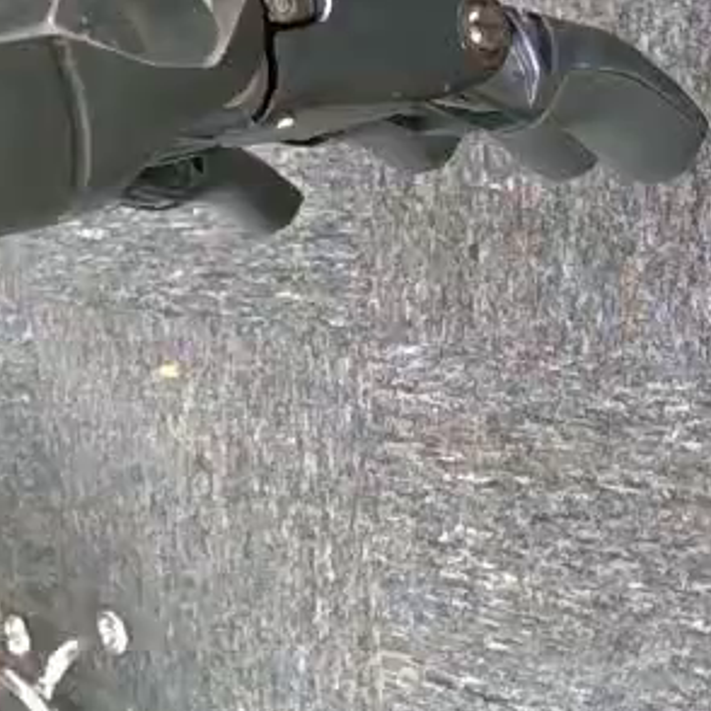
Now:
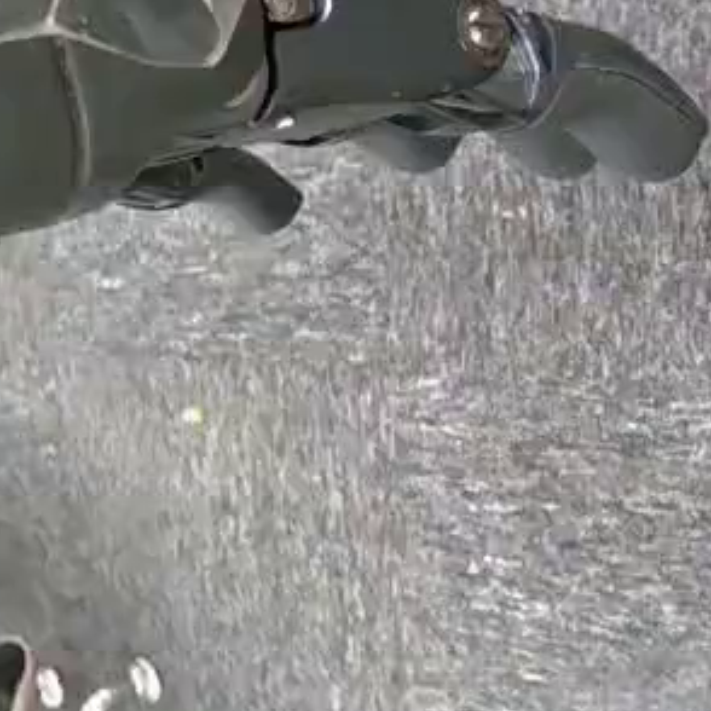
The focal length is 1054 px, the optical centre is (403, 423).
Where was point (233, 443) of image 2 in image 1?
[209, 401]
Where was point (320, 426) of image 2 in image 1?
[297, 389]
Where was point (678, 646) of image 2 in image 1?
[642, 623]
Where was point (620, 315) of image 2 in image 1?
[602, 293]
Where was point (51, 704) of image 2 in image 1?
[18, 653]
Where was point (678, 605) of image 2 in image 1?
[644, 583]
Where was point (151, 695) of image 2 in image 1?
[117, 647]
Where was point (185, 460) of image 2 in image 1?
[160, 415]
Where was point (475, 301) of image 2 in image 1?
[458, 271]
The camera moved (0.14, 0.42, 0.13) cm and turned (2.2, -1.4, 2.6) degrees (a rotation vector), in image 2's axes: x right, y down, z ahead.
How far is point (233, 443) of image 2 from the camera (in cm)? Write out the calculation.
In image 1: (209, 401)
Lens distortion: small
With the camera's turn undone = (209, 401) rotated by (-2.2, 1.4, -2.6) degrees = (236, 450)
Parallax in y = 450 - 443 = 7 px, too small to triangulate
Estimated depth ≈ 73.0 cm
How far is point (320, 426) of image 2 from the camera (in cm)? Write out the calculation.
In image 1: (297, 389)
Lens distortion: small
With the camera's turn undone = (297, 389) rotated by (-2.2, 1.4, -2.6) degrees = (322, 434)
Parallax in y = 434 - 426 = 8 px, too small to triangulate
Estimated depth ≈ 67.3 cm
